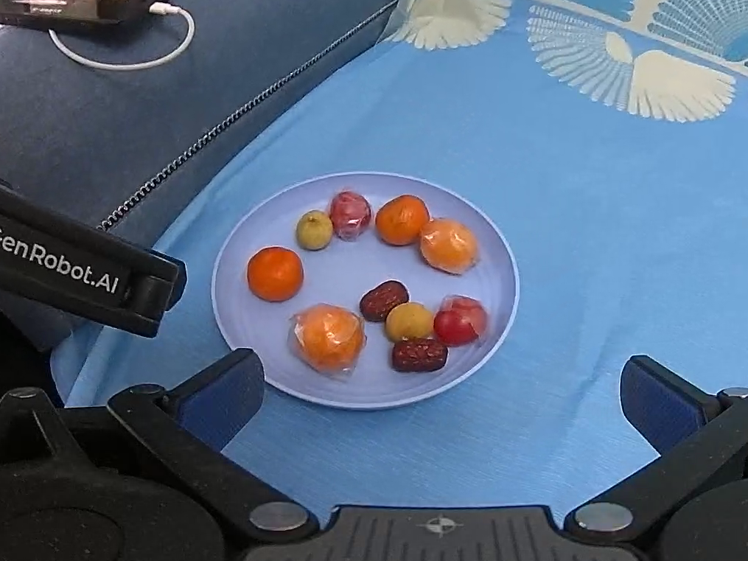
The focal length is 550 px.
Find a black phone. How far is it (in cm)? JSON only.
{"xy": [51, 1], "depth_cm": 31.1}
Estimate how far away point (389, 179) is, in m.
0.419
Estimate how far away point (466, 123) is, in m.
0.524
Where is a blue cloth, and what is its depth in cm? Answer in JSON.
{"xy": [695, 247], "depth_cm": 42.0}
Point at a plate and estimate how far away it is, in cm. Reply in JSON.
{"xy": [338, 273], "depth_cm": 37.4}
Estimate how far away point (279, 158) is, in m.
0.448
